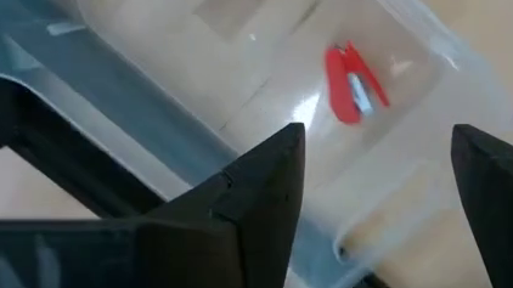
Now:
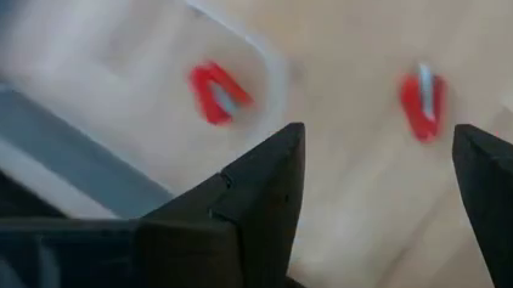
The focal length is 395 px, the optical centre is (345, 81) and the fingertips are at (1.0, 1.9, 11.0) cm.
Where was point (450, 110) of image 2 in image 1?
out of view
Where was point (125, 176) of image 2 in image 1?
[218, 156]
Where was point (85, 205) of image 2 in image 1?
[171, 183]
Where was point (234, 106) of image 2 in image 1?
[369, 104]
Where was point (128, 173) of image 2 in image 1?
[221, 153]
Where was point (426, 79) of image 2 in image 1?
out of view
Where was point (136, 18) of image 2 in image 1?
out of view
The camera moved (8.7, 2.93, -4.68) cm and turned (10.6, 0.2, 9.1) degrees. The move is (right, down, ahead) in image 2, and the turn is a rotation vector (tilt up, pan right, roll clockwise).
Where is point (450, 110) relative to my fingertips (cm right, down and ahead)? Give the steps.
In image 1: out of view, so can't triangulate
Depth by eye ~ 24.7 cm
Right of the camera = (x - centre x) * depth / focal length = (450 - 345) * 24.7 / 395 = 6.6 cm
Down from the camera = (y - centre y) * depth / focal length = (110 - 81) * 24.7 / 395 = 1.8 cm
Offset = (right, down, depth) - fingertips = (6.6, 1.8, 24.7) - (1.0, 1.9, 11.0) = (5.6, -0.1, 13.7) cm
Would the fingertips close on that exact spot? no
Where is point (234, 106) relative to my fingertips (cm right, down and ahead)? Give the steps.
In image 1: (369, 104)
Lens distortion: small
Corrected for the turn = (369, 104) rotated by (-10.6, -0.2, -9.1) degrees = (378, 175)
Disparity in x = 378 - 234 = 144 px
Pixels from centre = 378 - 345 = 33 px
Depth = (focal length * move right - pixels from centre * move ahead) / disparity = (395 * 8.7 - 33 * (-4.68)) / 144 = (3436.5 - (-154.44)) / 144 = 3590.94 / 144 = 24.9 cm
Right of the camera = (x - centre x) * depth / focal length = (234 - 345) * 24.9 / 395 = -7.0 cm
Down from the camera = (y - centre y) * depth / focal length = (106 - 81) * 24.9 / 395 = 1.6 cm
Offset = (right, down, depth) - fingertips = (-7.0, 1.6, 24.9) - (1.0, 1.9, 11.0) = (-8.0, -0.3, 13.9) cm
Would the fingertips close on that exact spot? no
